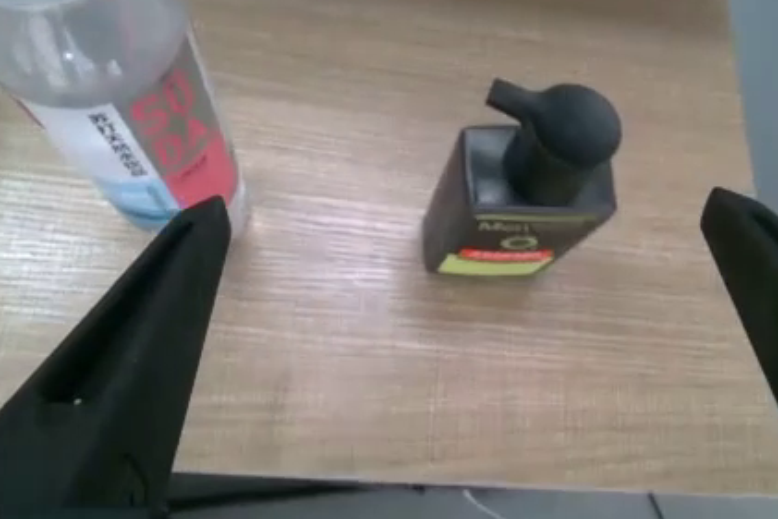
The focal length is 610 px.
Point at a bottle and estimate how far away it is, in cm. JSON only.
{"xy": [74, 24], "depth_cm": 15.3}
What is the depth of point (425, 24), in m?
0.366
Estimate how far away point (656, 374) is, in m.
0.328
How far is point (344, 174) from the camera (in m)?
0.335
